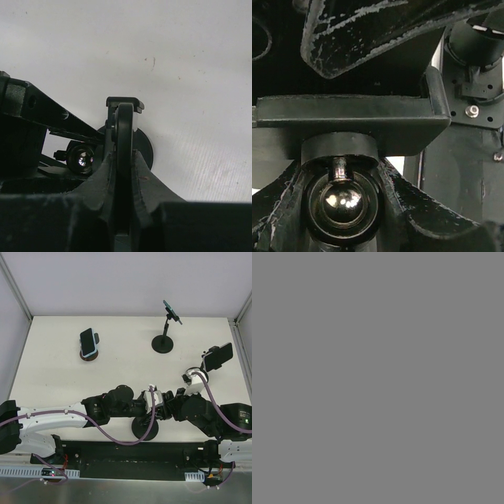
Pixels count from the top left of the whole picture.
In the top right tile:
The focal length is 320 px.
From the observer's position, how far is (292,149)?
114 millimetres

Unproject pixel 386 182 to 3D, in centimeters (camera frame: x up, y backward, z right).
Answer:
(-1.9, -10.6, 0.2)

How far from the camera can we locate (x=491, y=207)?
0.999 ft

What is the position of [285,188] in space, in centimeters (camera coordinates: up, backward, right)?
(-2.0, -9.8, -3.0)

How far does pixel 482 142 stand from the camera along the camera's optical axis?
32.2 cm

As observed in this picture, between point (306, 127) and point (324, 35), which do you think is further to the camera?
point (306, 127)

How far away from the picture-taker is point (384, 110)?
4.10 inches

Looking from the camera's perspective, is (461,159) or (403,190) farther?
(461,159)

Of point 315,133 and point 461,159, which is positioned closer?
point 315,133

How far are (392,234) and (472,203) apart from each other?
241 mm

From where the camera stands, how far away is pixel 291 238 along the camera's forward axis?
8.2 centimetres

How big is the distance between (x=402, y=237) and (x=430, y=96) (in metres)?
0.055

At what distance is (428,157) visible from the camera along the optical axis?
31.6cm

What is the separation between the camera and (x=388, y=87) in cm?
10.8

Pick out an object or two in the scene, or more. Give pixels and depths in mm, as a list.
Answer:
- shiny ball joint (342, 200): 102 mm
- cradle (311, 118): 99 mm

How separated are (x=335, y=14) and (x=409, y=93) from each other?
1.96 inches

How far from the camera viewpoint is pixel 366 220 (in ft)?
0.342

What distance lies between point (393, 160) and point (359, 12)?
0.835 feet
